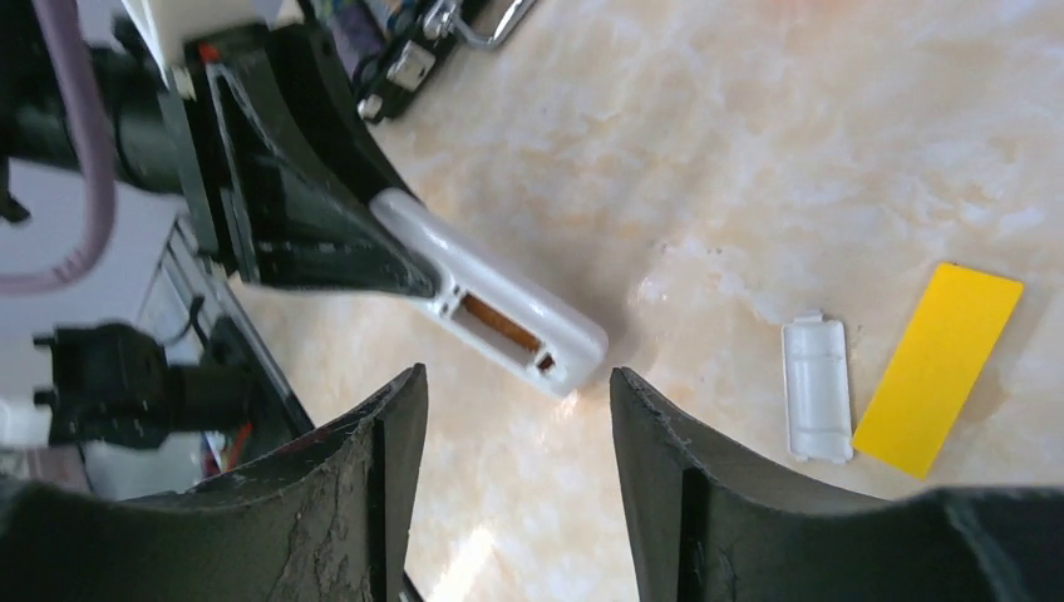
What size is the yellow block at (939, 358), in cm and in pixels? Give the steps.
Real size ≈ 7.4 cm
Endpoints: (888, 463), (982, 273)
Apparent size = sqrt((982 - 888)^2 + (463 - 273)^2) = 212 px
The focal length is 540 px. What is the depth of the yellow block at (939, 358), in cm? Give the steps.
Depth = focal length * real size / apparent size = 540 * 7.4 / 212 = 18.8 cm
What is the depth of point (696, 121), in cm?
27.2
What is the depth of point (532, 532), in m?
0.299
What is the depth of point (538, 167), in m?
0.330
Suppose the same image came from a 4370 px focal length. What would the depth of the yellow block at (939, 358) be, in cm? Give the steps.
Depth = focal length * real size / apparent size = 4370 * 7.4 / 212 = 152.5 cm
